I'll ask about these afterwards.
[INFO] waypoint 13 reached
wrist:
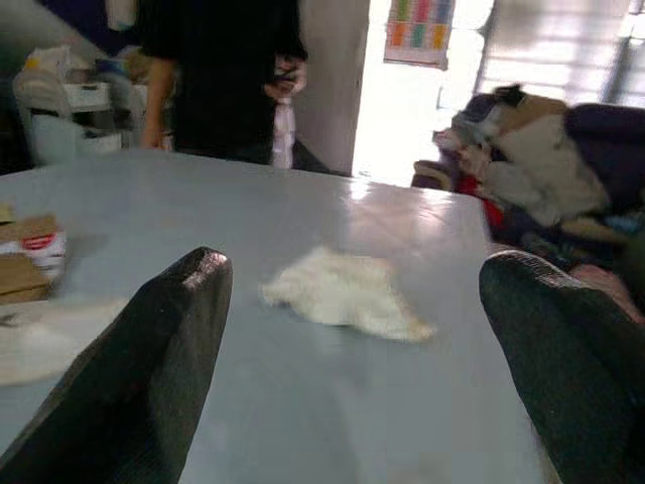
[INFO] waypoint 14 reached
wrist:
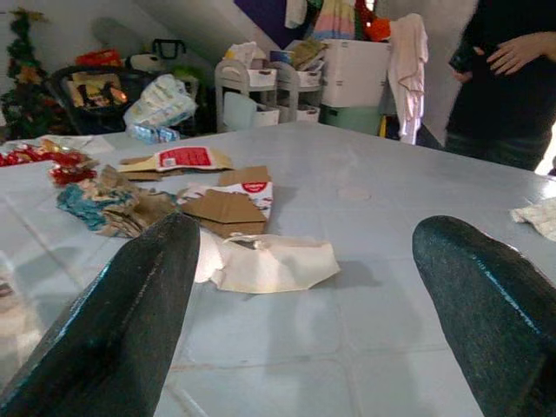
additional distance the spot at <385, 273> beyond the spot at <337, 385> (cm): 11.0
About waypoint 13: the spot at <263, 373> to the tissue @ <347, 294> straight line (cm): 10.6
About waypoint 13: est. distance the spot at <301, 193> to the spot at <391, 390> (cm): 52.2
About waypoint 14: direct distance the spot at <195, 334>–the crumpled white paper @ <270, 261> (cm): 8.9
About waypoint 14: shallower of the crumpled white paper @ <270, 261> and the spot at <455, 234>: spot at <455, 234>
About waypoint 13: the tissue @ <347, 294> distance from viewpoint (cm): 36.2
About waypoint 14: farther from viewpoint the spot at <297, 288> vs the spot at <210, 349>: spot at <297, 288>
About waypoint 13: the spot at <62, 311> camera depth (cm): 30.1
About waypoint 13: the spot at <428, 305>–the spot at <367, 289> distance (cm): 7.4
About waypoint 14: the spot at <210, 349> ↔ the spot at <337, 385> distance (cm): 8.4
